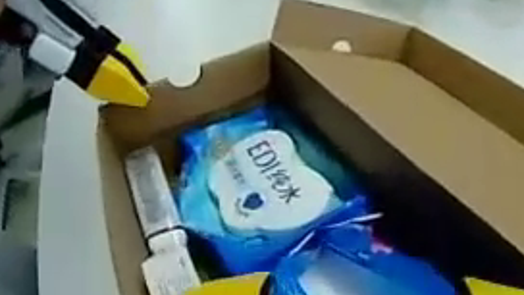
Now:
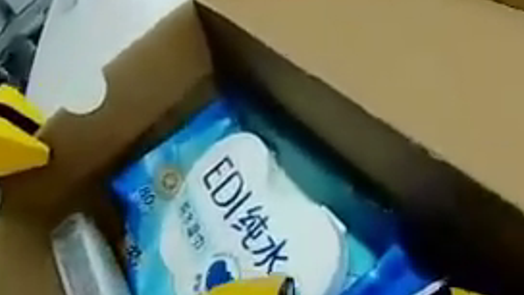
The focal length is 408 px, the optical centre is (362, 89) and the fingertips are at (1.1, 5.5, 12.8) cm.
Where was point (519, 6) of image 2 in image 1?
[463, 100]
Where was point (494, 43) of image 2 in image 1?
[436, 115]
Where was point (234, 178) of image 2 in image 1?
[269, 153]
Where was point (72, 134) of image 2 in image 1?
[166, 96]
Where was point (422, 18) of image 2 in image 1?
[402, 93]
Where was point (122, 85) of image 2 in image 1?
[210, 79]
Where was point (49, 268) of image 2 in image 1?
[121, 176]
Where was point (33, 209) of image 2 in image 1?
[119, 135]
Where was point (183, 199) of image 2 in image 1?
[229, 159]
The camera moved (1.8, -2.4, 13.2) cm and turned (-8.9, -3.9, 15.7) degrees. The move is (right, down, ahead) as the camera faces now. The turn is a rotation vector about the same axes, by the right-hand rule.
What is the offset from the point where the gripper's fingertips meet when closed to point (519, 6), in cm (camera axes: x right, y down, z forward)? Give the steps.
Same point in image 1: (463, 100)
Lens distortion: too large to triangulate
Estimated depth: about 21.8 cm
Right of the camera: about 9.0 cm
Down from the camera: about -4.8 cm
From the fingertips = (right, down, depth) - fingertips = (9.0, -4.8, 21.8) - (1.1, 5.5, 12.8) = (7.9, -10.3, 9.0) cm
If I closed now, would that point be between the fingertips? no
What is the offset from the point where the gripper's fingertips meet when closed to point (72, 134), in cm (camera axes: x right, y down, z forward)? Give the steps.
Same point in image 1: (166, 96)
Lens distortion: too large to triangulate
Estimated depth: about 17.2 cm
Right of the camera: about -15.1 cm
Down from the camera: about 2.3 cm
From the fingertips = (right, down, depth) - fingertips = (-15.1, 2.3, 17.2) - (1.1, 5.5, 12.8) = (-16.2, -3.2, 4.4) cm
If I closed now, would that point be between the fingertips? no
